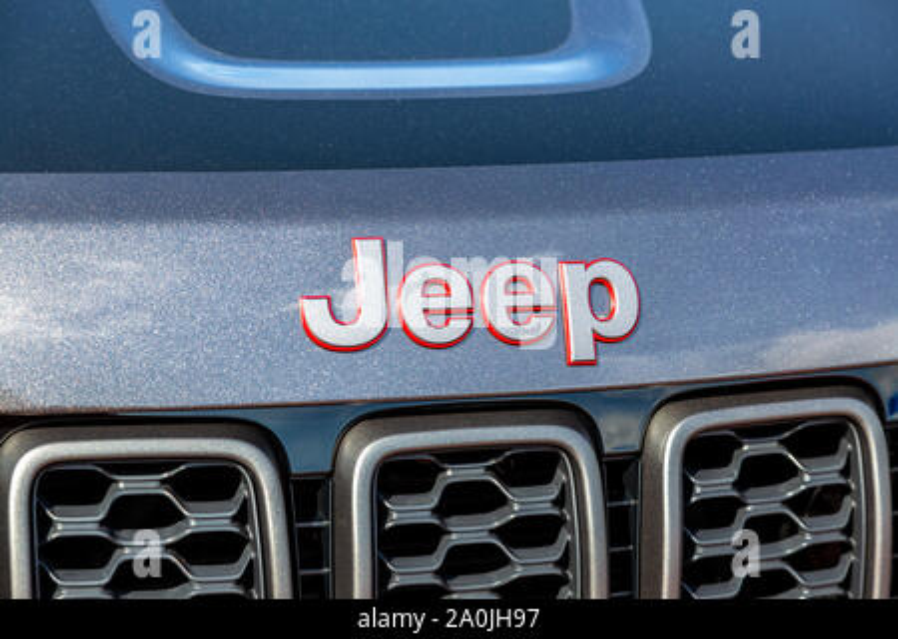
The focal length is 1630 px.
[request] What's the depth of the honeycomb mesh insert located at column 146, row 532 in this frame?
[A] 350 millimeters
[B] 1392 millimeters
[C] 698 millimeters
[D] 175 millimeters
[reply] [C]
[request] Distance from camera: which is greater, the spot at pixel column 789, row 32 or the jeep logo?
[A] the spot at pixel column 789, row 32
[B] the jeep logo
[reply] [A]
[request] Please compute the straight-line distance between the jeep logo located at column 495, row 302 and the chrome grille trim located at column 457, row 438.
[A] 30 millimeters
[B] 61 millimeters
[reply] [B]
